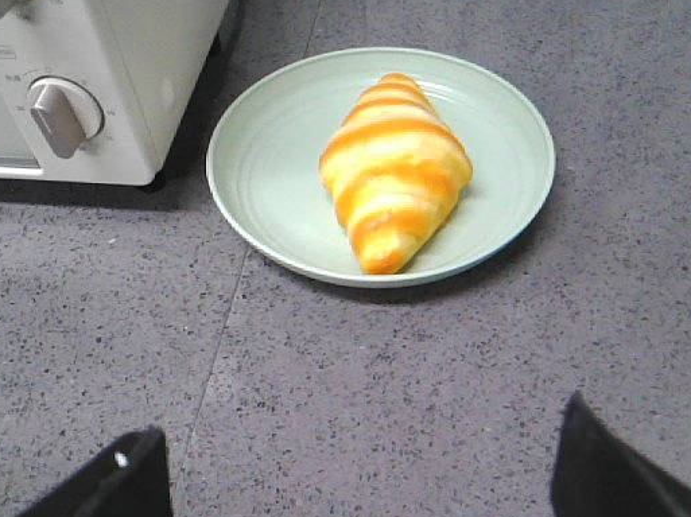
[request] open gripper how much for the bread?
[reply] 3.0 inches.
